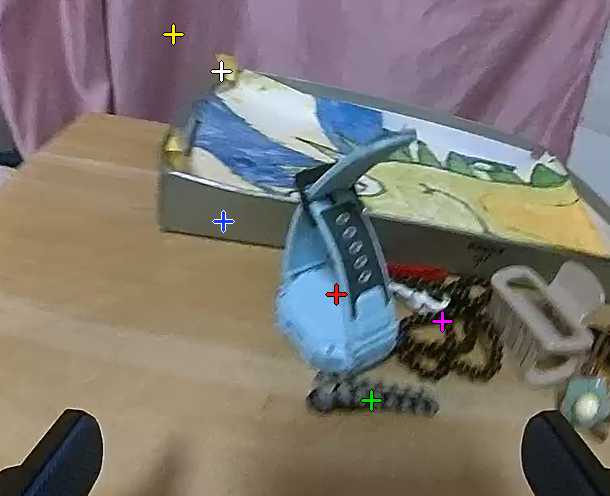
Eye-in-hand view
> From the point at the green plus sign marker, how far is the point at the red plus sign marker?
About 4 cm, straight-line.
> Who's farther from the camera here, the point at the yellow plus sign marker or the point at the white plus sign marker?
The point at the yellow plus sign marker, it's more distant.
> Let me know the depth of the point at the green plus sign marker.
Looks like 19 cm.
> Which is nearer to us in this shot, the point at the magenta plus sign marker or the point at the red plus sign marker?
The point at the red plus sign marker is nearer the lens.
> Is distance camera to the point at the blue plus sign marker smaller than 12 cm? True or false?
False.
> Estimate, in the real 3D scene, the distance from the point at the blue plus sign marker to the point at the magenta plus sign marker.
Just about 12 cm.
